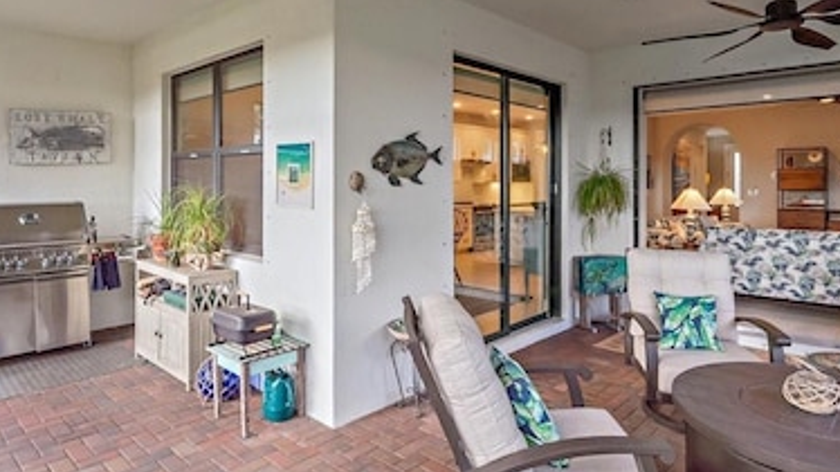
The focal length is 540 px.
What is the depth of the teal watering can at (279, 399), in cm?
345.1
